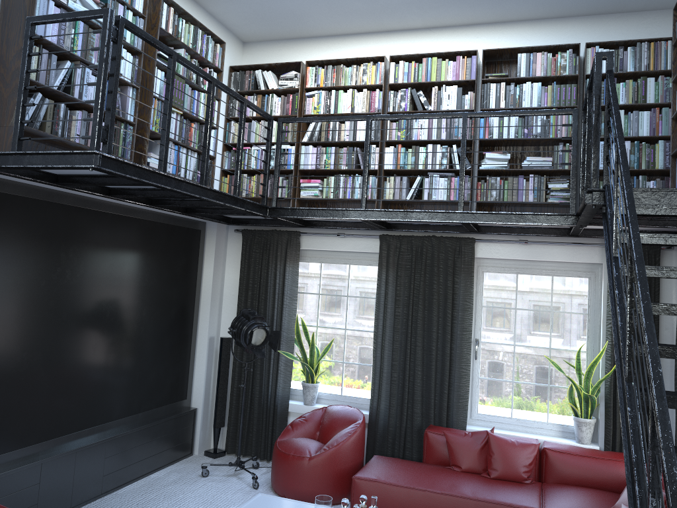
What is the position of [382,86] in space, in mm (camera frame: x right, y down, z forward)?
(441, -1438, 5872)

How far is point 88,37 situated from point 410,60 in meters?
3.08

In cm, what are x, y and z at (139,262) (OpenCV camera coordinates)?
(-179, 29, 528)

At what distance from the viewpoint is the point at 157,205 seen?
5.09m

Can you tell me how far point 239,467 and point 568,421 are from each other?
3048 millimetres

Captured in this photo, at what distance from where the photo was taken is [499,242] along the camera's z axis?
18.0 ft

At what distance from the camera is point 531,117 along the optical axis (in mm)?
5331

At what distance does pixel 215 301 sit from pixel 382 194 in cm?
217

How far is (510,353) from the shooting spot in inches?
219

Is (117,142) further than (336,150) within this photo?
No

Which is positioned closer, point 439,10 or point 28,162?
point 28,162

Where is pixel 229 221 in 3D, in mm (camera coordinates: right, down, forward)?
(-1200, -94, 6423)

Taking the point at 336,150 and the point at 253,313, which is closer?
the point at 253,313

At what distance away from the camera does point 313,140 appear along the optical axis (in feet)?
19.7

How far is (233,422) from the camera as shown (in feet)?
20.1

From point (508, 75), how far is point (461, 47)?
67 centimetres

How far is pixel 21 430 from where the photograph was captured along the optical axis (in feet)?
13.5

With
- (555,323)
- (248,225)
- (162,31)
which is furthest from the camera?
(248,225)

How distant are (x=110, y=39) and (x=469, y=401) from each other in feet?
14.4

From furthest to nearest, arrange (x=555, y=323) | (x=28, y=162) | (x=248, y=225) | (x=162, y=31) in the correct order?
(x=248, y=225), (x=555, y=323), (x=162, y=31), (x=28, y=162)

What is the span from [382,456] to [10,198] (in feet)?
12.1

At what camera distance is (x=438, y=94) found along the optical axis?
5629 millimetres

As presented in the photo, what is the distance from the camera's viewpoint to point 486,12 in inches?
220
